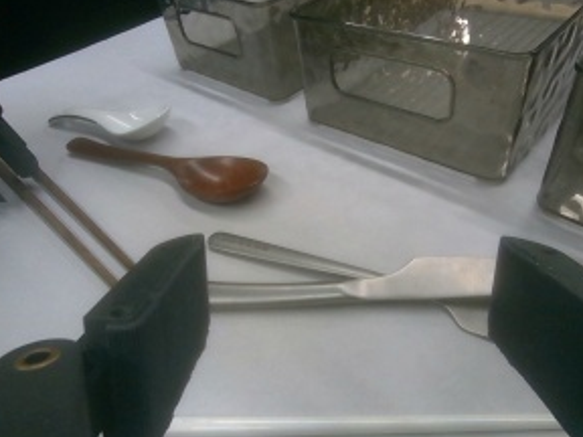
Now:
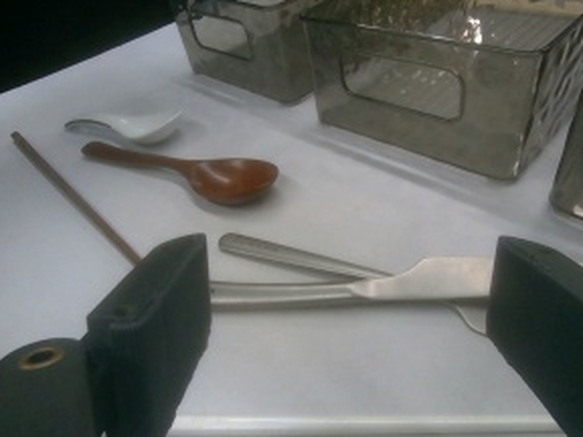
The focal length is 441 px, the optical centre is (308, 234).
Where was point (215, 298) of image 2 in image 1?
[211, 298]
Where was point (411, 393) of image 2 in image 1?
[402, 392]
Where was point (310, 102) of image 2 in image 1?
[300, 100]
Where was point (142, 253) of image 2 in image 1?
[132, 252]
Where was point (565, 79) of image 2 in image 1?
[553, 81]
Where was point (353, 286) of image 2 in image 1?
[344, 286]
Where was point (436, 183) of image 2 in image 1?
[425, 182]
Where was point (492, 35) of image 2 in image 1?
[480, 35]
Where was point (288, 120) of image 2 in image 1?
[277, 118]
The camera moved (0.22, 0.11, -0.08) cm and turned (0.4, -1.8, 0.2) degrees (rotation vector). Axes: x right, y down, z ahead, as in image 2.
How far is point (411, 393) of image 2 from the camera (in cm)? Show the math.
Match in image 1: (402, 392)
Lens distortion: small
With the camera's turn undone = (402, 392) rotated by (-0.4, 1.8, -0.2) degrees = (417, 396)
Parallax in x = 417 - 411 = 6 px, too small to triangulate
Depth ≈ 17.3 cm
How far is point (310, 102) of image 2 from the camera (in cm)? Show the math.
Match in image 1: (300, 100)
Lens distortion: small
With the camera's turn undone = (300, 100) rotated by (-0.4, 1.8, -0.2) degrees = (313, 103)
Parallax in x = 313 - 310 = 3 px, too small to triangulate
Depth ≈ 35.5 cm
